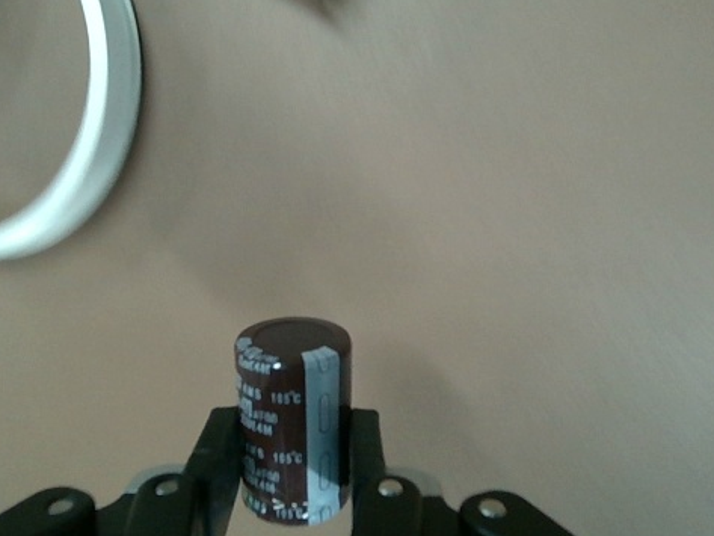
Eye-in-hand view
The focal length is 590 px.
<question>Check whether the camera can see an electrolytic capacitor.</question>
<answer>Yes</answer>
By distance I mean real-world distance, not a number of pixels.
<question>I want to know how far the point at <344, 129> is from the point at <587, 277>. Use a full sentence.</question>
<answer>The 3D distance between the point at <344, 129> and the point at <587, 277> comes to 106 mm.</answer>
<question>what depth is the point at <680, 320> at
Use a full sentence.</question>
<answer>The picture puts the point at <680, 320> at a depth of 214 mm.</answer>
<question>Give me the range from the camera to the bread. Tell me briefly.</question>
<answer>No bread in view, so I can't say.</answer>
